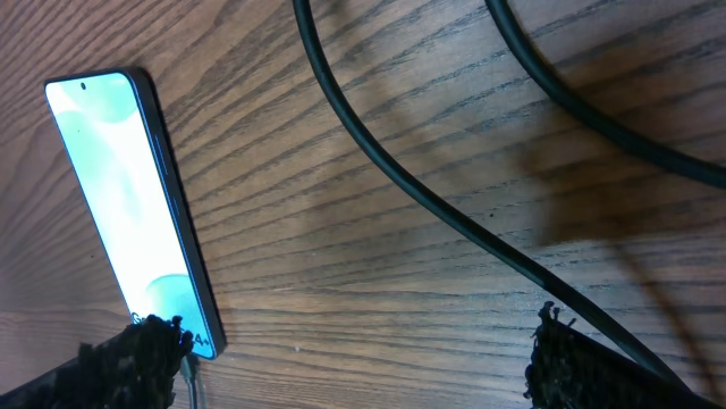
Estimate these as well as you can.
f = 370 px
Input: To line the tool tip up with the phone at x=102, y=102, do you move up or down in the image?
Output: up
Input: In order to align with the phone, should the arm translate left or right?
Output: left
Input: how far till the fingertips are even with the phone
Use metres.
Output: 0.099
